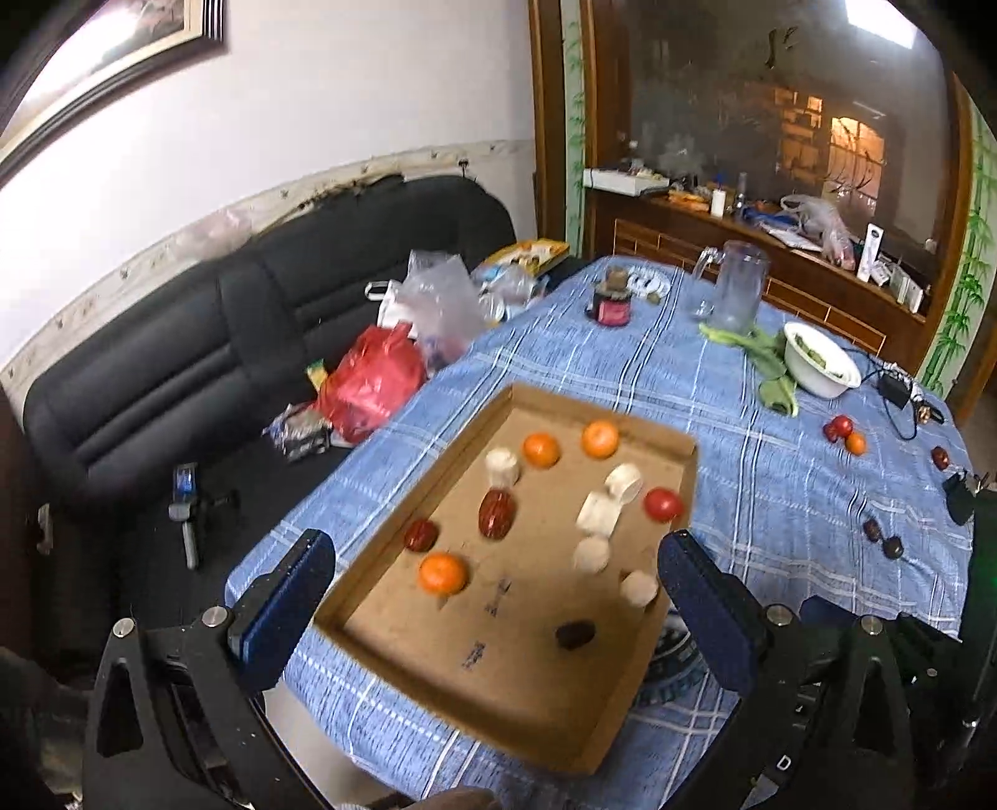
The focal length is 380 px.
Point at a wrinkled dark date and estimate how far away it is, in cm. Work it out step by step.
Location: (496, 513)
Endpoints: (492, 539), (501, 489)
Apparent span = sqrt((501 - 492)**2 + (539 - 489)**2) = 51 px
Real span ~ 4.1 cm
Depth = focal length * real span / apparent span = 380 * 4.1 / 51 = 30.5 cm
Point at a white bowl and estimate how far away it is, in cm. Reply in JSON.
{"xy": [797, 364], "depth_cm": 41.4}
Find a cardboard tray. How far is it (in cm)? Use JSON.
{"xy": [479, 656], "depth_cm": 22.9}
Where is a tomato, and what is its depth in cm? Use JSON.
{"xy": [662, 505], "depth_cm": 29.5}
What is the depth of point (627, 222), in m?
1.14
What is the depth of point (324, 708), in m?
0.20
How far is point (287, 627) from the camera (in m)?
0.07
